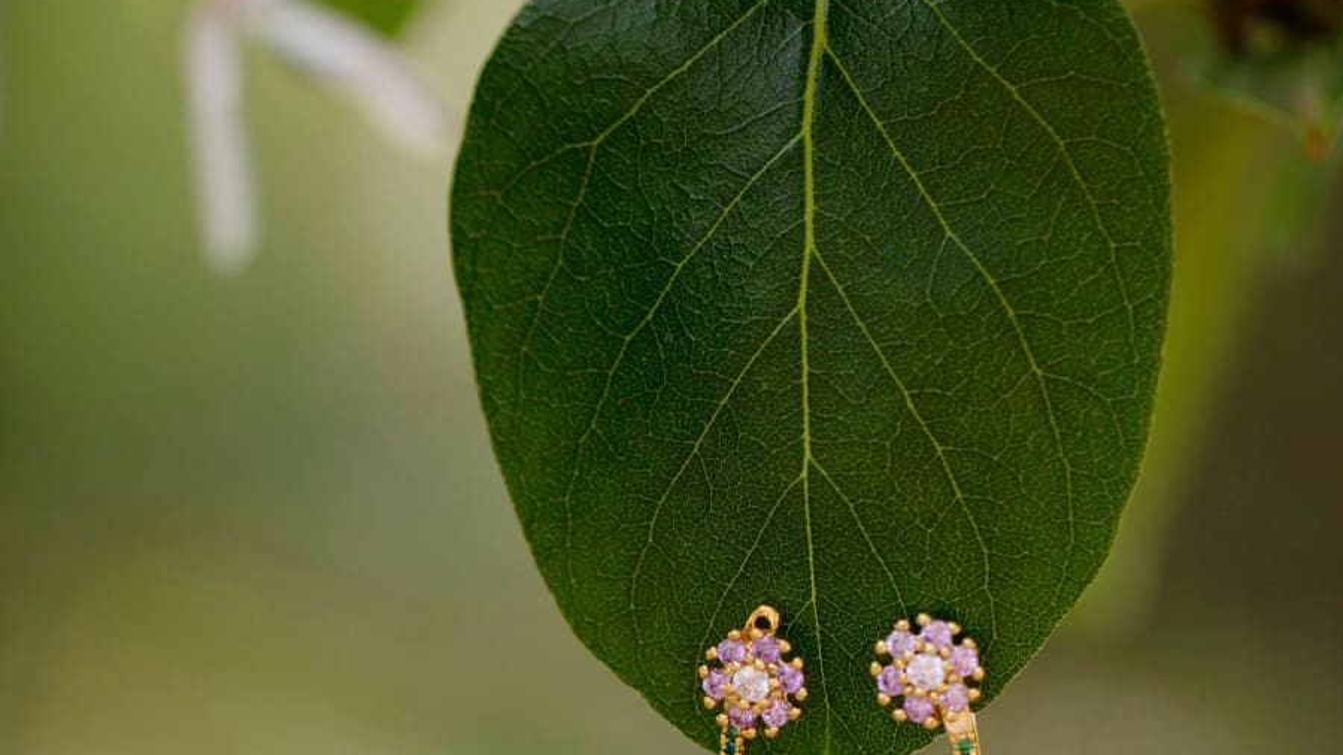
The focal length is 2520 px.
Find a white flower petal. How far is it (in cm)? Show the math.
Location: (218, 142)
Opposite edges: (206, 11), (233, 267)
Size in pixels = √((233 - 206)² + (267 - 11)²) = 257 px
Real size ≈ 2.5 cm
Depth = focal length × real size / size in pixels = 2520 × 2.5 / 257 = 24.5 cm
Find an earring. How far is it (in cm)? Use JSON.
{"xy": [933, 705], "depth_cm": 18.8}
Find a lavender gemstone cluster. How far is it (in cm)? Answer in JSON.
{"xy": [925, 670], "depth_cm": 18.9}
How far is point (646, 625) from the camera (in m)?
0.190
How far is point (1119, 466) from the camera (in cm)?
18.3
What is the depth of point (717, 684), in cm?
18.9
